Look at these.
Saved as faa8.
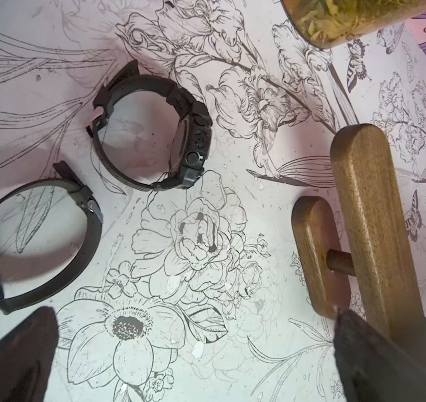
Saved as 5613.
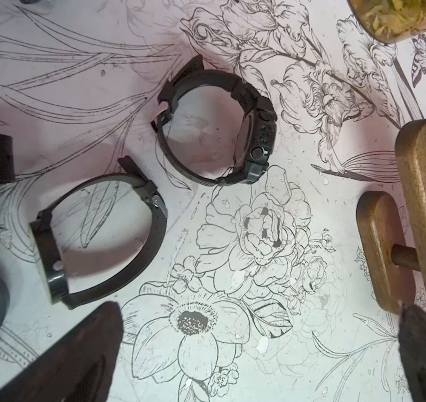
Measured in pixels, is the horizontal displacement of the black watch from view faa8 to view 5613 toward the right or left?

right

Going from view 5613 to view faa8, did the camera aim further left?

no

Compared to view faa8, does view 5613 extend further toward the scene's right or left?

left

